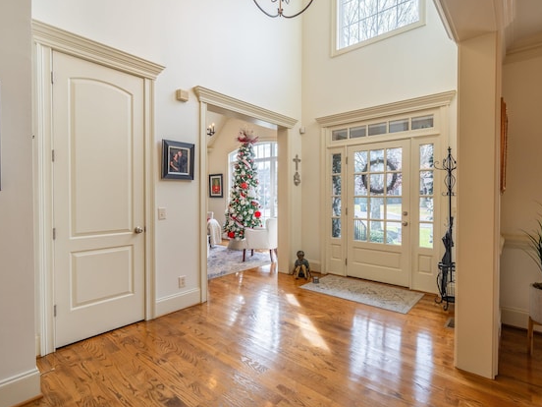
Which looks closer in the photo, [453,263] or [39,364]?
[39,364]

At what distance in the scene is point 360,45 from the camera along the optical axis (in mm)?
4235

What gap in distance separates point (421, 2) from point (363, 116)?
154 centimetres

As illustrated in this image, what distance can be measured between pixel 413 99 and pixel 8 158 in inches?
157

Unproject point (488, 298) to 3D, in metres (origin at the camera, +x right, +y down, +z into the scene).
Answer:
(1.46, 0.64, 1.91)

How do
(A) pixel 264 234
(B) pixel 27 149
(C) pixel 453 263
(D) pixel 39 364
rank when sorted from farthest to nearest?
(A) pixel 264 234
(C) pixel 453 263
(D) pixel 39 364
(B) pixel 27 149

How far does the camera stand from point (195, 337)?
262 cm

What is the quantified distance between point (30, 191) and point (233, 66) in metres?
2.74

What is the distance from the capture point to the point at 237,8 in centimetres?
384

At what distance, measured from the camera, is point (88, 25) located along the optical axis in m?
2.62

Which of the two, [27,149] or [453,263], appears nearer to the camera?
[27,149]

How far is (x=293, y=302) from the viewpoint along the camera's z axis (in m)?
3.45

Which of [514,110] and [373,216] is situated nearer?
[514,110]

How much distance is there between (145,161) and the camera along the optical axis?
9.77ft

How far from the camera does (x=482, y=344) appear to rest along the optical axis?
1941mm

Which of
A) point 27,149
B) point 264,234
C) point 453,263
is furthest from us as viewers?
point 264,234

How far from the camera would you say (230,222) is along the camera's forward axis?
6.62 metres

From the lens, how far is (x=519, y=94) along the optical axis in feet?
8.70

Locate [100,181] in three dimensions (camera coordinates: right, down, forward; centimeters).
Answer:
(-151, -20, 270)

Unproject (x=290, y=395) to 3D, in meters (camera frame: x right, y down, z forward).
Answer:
(0.12, 1.19, 1.83)

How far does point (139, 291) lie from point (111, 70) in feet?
6.87

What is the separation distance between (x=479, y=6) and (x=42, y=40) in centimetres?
302

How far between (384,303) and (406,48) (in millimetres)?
3275
